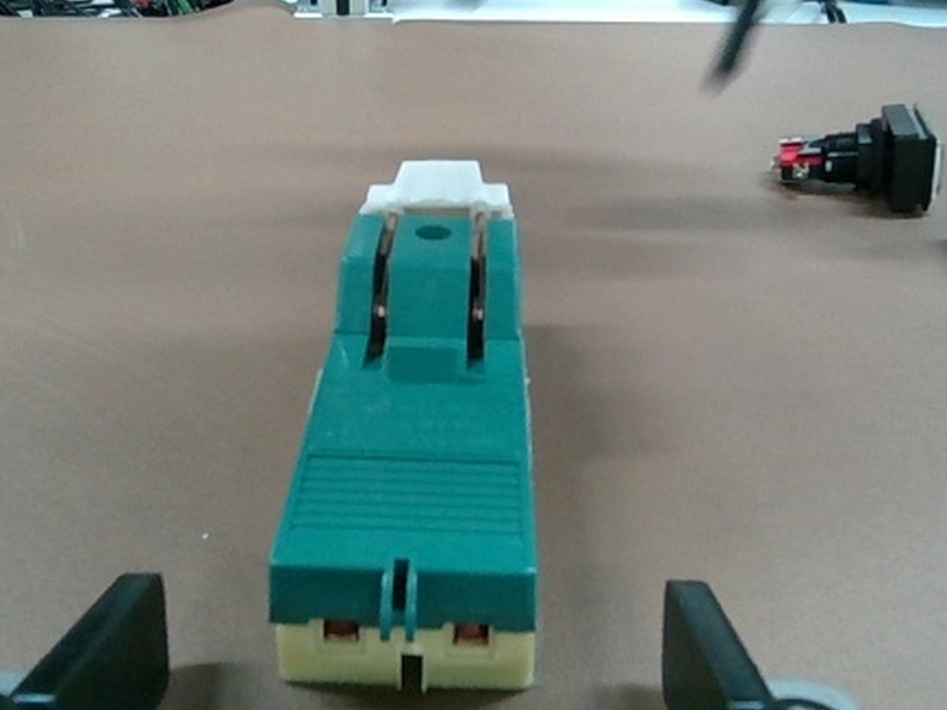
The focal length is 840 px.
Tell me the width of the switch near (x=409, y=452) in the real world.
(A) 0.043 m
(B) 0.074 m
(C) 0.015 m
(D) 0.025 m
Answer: (A)
